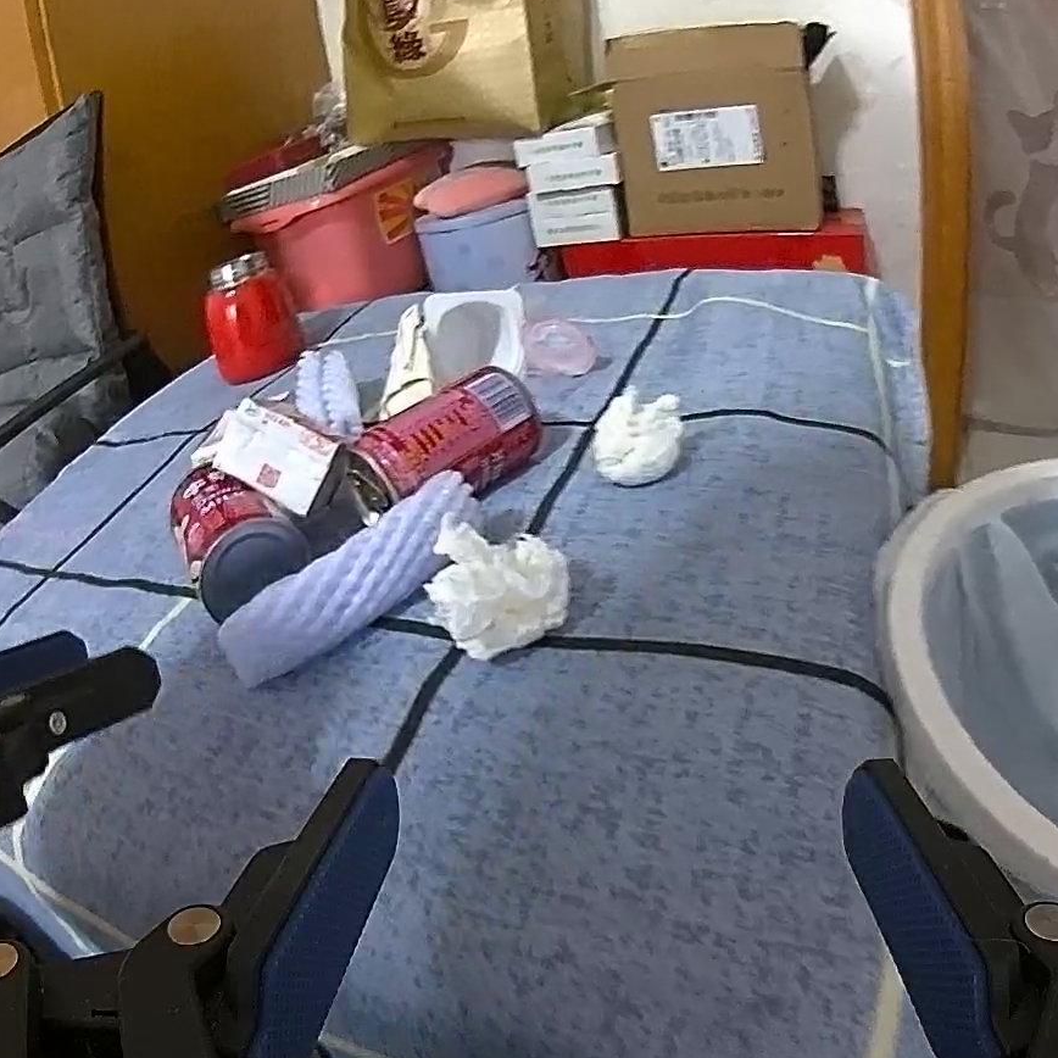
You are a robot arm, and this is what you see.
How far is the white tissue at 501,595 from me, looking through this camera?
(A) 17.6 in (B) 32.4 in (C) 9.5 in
(C)
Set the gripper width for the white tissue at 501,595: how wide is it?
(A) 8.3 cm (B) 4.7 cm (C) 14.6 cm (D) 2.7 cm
(B)
